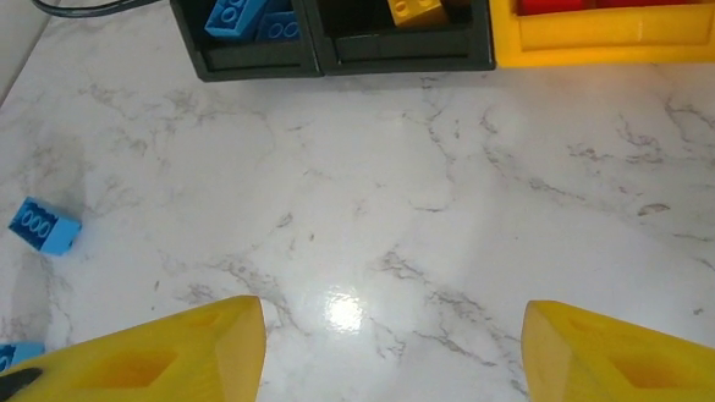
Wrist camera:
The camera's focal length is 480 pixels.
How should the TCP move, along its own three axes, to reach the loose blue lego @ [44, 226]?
29.7 cm to the left; 16.5 cm down; 26.3 cm forward
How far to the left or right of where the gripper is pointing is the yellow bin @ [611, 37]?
11.2 cm to the right
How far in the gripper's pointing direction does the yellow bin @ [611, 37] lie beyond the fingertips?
17.9 cm
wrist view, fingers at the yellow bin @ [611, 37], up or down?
Up
